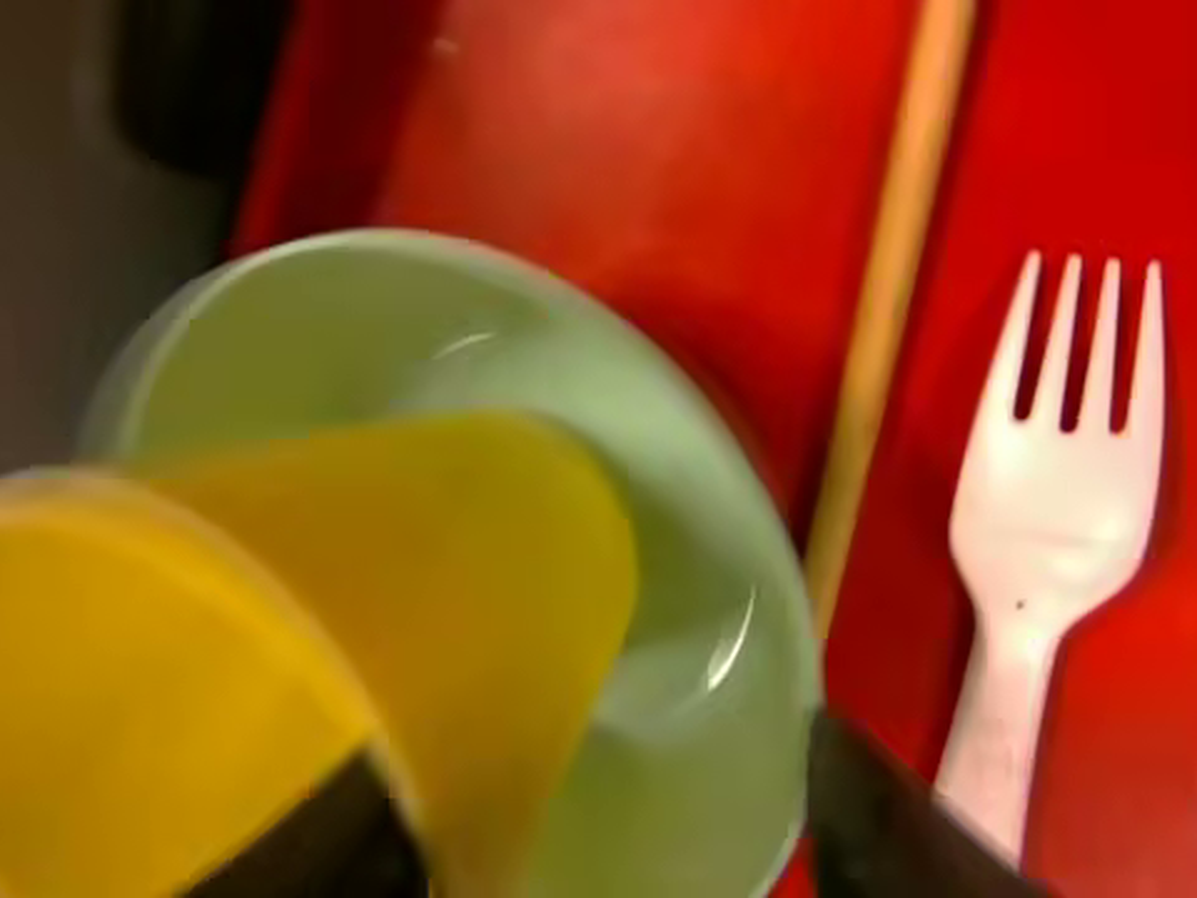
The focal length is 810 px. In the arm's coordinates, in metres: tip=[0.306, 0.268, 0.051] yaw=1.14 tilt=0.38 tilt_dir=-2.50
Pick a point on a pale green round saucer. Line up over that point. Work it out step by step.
Pale green round saucer: pixel (667, 637)
Spot straight below the gripper: (712, 589)
Offset right in the image ≈ -0.008 m
Offset up in the image ≈ -0.010 m
Image right, in the arm's axes = (cos(yaw), sin(yaw)) = (cos(1.14), sin(1.14)) = (0.418, 0.909)
Image up, in the arm's axes = (-sin(yaw), cos(yaw)) = (-0.909, 0.418)
Move = offset right * image right + offset up * image up = -0.008 * (0.418, 0.909) + (-0.010) * (-0.909, 0.418) = (0.006, -0.011) m
Goal = tip + move = (0.306, 0.268) + (0.006, -0.011) = (0.312, 0.257) m
Distance to move = sqrt(0.006^2 + (-0.011)^2) = 0.013 m
Already lined up (within 0.02 m)? 0.013 < 0.02, so yes
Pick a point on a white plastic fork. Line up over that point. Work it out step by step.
White plastic fork: pixel (1048, 512)
Spot straight below the gripper: (712, 589)
Offset right in the image ≈ 0.049 m
Offset up in the image ≈ 0.018 m
Image right, in the arm's axes = (cos(yaw), sin(yaw)) = (cos(1.14), sin(1.14)) = (0.418, 0.909)
Image up, in the arm's axes = (-sin(yaw), cos(yaw)) = (-0.909, 0.418)
Move = offset right * image right + offset up * image up = 0.049 * (0.418, 0.909) + 0.018 * (-0.909, 0.418) = (0.004, 0.052) m
Goal = tip + move = (0.306, 0.268) + (0.004, 0.052) = (0.310, 0.320) m
Distance to move = sqrt(0.004^2 + 0.052^2) = 0.052 m
Already lined up (within 0.02 m)? 0.052 >= 0.02, so no
